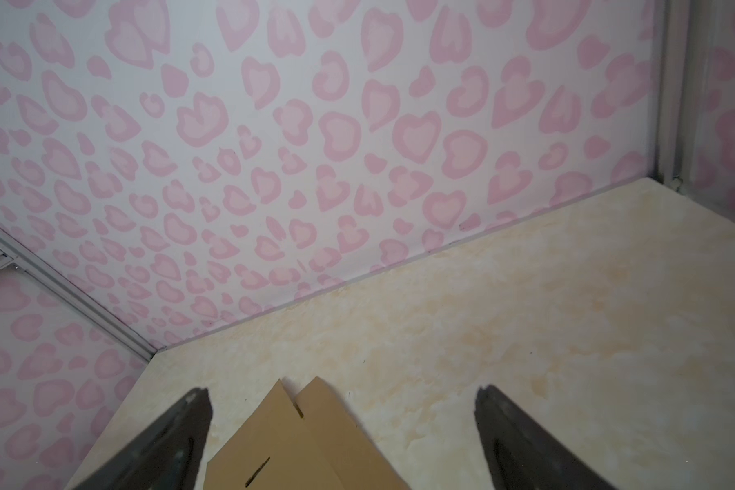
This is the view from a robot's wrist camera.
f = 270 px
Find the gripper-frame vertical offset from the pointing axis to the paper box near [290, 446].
Go 284 millimeters down.
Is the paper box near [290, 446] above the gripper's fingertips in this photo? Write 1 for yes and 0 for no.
0.
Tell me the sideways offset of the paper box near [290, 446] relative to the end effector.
About 62 millimeters left, I think.
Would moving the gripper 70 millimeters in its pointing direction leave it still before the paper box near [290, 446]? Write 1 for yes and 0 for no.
1
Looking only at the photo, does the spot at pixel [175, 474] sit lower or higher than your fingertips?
In the photo, the spot at pixel [175, 474] appears lower than the fingertips.
